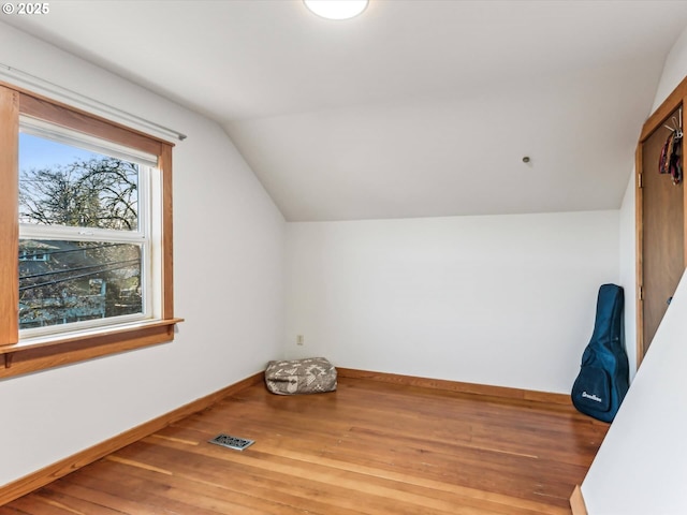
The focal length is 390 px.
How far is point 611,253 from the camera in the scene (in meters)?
3.12

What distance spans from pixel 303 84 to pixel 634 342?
2870 millimetres

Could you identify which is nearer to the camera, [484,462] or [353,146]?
[484,462]

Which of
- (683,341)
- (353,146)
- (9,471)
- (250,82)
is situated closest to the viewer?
(683,341)

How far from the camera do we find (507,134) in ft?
9.13

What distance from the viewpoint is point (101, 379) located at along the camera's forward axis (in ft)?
7.61

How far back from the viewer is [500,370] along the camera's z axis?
3393mm

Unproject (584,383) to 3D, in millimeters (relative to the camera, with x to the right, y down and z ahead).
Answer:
(1824, 955, 2947)

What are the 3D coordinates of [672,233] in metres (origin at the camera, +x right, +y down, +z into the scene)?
(1.81, -0.13, 2.14)

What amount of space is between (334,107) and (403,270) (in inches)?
65.1

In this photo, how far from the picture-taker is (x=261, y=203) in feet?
12.5

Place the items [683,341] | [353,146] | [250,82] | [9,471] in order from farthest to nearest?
[353,146] > [250,82] > [9,471] > [683,341]

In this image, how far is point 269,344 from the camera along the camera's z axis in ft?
13.0

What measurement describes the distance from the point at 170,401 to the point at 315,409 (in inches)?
42.1

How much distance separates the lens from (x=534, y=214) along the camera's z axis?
3336 mm

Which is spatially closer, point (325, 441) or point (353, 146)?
point (325, 441)

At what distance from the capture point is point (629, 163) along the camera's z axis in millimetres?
2789

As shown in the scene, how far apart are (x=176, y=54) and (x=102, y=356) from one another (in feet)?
5.89

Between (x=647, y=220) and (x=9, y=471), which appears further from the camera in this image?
(x=647, y=220)

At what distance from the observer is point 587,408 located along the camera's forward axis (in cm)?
289

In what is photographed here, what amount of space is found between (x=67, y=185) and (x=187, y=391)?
1.64 m

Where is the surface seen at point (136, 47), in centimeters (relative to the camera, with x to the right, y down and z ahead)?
(-110, -112, 208)

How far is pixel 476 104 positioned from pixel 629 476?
7.23 feet
